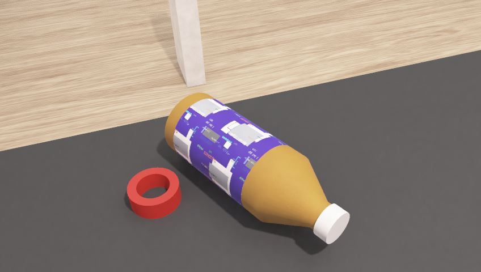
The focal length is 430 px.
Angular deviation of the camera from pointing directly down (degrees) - 49°
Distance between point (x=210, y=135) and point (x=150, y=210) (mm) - 89 mm
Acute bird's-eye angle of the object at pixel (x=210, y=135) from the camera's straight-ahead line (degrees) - 41°
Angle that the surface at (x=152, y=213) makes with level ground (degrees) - 90°
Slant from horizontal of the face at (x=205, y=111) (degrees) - 7°
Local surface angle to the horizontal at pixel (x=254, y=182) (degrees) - 52°
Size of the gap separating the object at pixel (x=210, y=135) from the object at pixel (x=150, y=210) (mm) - 18 mm
